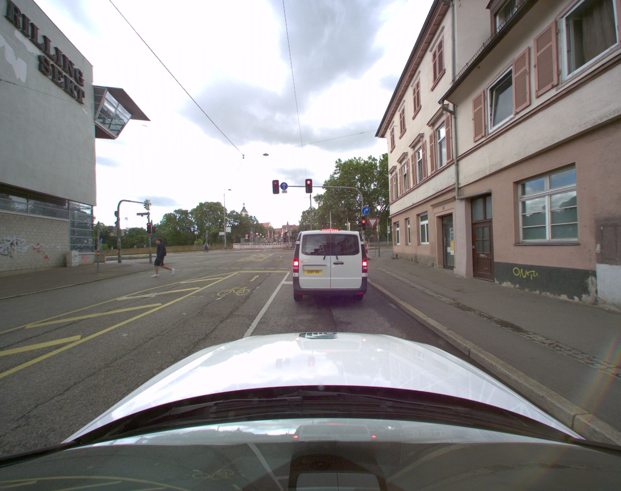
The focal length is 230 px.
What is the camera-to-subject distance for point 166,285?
8.40 metres

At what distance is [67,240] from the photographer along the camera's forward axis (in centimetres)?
1670

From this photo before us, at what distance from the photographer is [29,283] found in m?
10.4

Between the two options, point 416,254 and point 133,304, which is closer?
point 133,304

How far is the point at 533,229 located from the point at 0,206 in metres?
23.8

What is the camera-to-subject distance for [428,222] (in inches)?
482

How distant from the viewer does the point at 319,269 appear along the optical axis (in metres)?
5.62

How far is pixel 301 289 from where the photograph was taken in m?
5.52

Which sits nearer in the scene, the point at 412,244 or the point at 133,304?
the point at 133,304

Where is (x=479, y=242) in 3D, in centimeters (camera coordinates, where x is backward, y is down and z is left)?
(-878, -7, -620)

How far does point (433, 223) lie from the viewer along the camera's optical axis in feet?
38.5

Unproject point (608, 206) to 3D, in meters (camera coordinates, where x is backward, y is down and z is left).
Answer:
(-4.65, -0.75, -5.89)

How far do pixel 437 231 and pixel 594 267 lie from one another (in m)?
6.54

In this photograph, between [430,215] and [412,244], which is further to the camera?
[412,244]

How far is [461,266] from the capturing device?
9269 mm

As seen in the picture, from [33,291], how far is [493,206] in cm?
1668

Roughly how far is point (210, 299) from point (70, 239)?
60.6 ft

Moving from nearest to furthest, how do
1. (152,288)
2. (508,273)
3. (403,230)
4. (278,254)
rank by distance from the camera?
(508,273) → (152,288) → (403,230) → (278,254)

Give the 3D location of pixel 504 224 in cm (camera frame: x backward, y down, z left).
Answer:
(-720, -61, -587)

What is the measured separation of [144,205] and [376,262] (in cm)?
2691

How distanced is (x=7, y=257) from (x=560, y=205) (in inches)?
941

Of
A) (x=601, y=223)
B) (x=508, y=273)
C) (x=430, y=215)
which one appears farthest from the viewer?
(x=430, y=215)

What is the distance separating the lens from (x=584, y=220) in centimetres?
506
